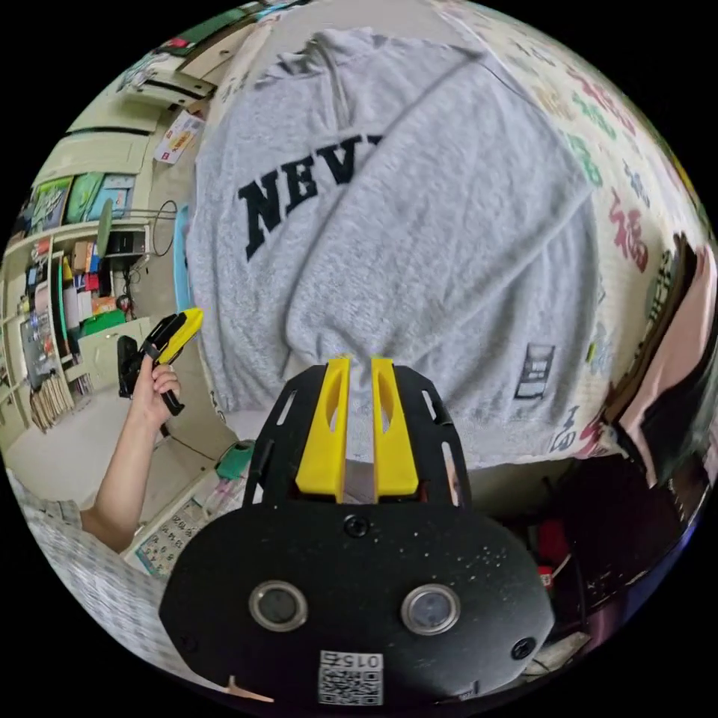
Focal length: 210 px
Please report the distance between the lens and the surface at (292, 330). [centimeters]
32 cm
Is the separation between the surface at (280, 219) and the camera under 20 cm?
no
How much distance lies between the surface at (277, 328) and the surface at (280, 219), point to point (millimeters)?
186 mm
